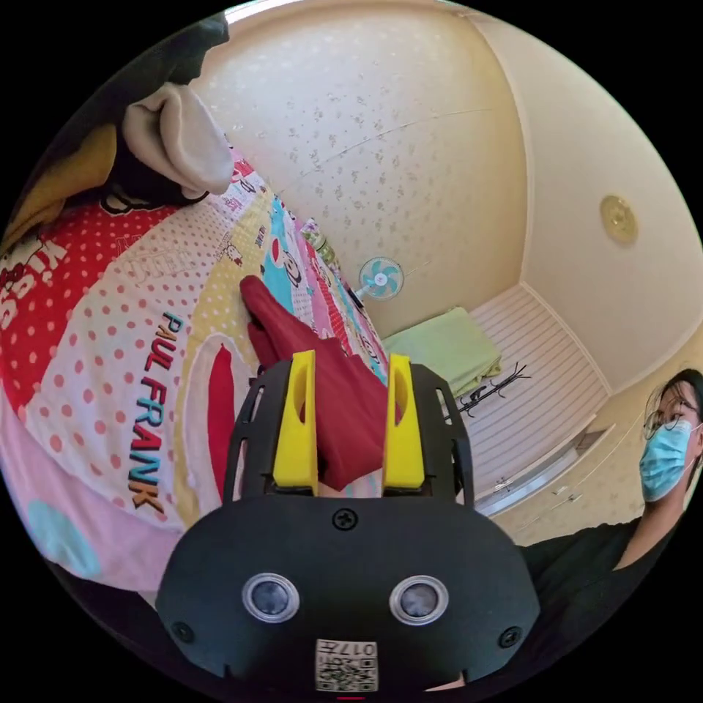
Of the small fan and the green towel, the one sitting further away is the green towel.
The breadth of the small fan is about 0.42 metres.
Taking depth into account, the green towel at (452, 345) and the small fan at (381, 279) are 1.50 metres apart.
